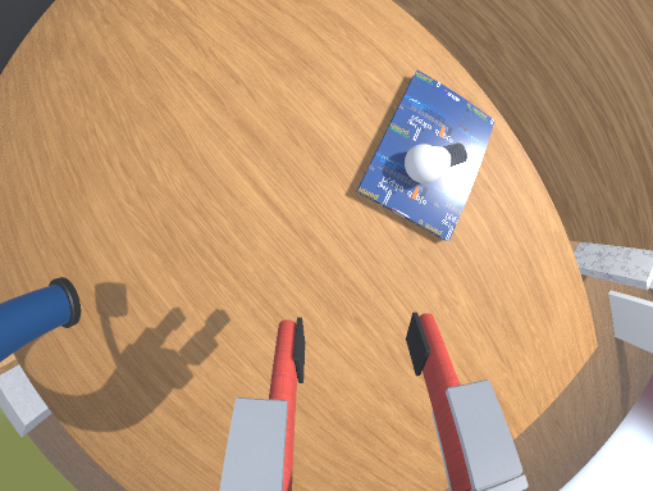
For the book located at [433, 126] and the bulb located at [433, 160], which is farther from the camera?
book
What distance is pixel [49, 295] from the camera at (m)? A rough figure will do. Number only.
0.27
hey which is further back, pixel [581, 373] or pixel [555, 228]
pixel [581, 373]
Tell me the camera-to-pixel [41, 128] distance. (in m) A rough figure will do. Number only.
0.29
